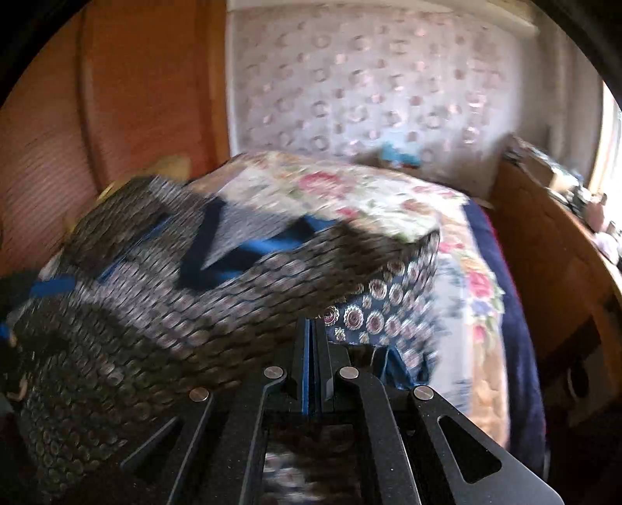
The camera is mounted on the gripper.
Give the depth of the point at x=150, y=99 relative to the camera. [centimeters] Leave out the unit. 69.6
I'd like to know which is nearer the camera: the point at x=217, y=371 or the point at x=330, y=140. point at x=217, y=371
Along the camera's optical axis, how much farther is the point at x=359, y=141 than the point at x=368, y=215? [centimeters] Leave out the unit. 88.4
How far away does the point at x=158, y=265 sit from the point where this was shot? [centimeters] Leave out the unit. 28.4
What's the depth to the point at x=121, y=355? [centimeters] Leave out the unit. 18.4
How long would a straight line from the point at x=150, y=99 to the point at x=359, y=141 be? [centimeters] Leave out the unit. 160.3
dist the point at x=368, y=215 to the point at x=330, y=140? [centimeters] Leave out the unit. 129.3
